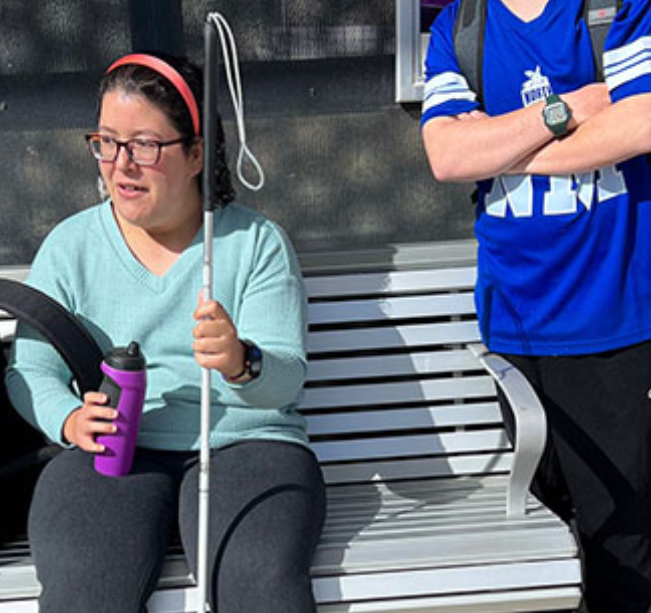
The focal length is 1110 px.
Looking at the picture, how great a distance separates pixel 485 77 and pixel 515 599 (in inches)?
50.2

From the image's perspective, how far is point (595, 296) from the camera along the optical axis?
2.80 metres

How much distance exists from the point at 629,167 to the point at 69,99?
1.62 m

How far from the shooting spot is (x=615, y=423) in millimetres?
2938

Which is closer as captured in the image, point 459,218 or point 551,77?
point 551,77

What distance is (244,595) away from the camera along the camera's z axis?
2405mm

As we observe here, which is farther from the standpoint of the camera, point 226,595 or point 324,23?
point 324,23

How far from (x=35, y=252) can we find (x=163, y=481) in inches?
43.3

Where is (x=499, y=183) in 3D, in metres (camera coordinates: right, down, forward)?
(0.44, -0.31, 2.82)

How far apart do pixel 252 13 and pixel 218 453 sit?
1.34m

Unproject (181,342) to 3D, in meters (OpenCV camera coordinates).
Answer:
(-0.35, 0.09, 2.72)

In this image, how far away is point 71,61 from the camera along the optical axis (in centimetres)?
325

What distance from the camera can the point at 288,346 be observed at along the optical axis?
2679 millimetres

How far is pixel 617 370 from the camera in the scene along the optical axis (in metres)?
2.89

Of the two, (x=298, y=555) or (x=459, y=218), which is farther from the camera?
(x=459, y=218)

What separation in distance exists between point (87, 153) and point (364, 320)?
98cm

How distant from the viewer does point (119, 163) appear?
2.60 metres

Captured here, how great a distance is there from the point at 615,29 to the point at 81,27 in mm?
1515

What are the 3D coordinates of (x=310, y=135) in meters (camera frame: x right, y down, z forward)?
(-0.05, -0.52, 3.38)

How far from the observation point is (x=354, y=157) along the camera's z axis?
3.41m

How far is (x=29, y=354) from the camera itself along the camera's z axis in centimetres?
272
